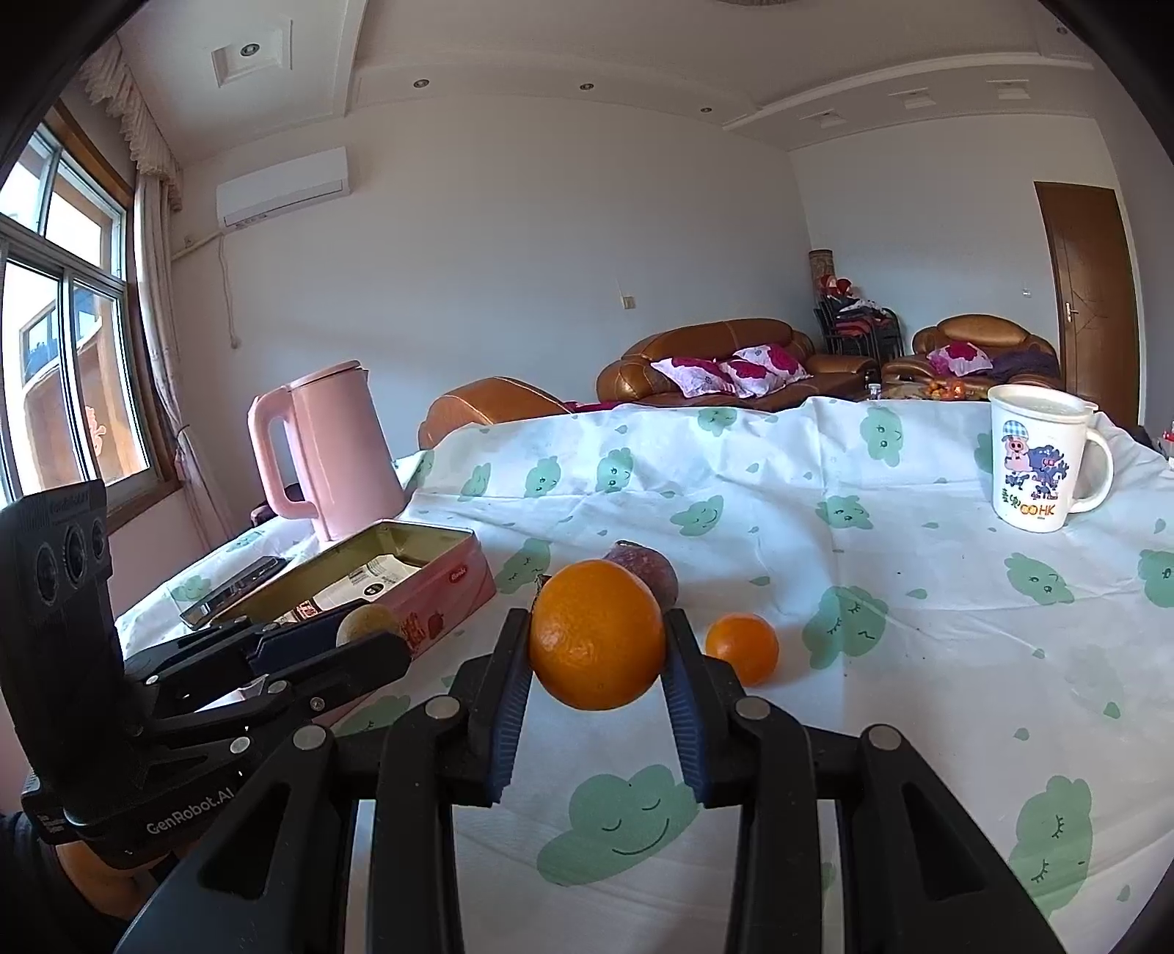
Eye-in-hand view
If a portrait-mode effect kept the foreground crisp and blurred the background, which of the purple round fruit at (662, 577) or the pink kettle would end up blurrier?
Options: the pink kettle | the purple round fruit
the pink kettle
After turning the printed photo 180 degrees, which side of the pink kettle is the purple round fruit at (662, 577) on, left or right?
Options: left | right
left
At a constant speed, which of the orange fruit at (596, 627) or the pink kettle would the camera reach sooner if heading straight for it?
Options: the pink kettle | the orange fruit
the orange fruit
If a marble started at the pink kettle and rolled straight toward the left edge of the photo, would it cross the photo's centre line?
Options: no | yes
no
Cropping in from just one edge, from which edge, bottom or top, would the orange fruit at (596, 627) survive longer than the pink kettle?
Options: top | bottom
top
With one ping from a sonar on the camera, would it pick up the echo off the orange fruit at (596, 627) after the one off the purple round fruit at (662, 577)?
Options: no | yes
no
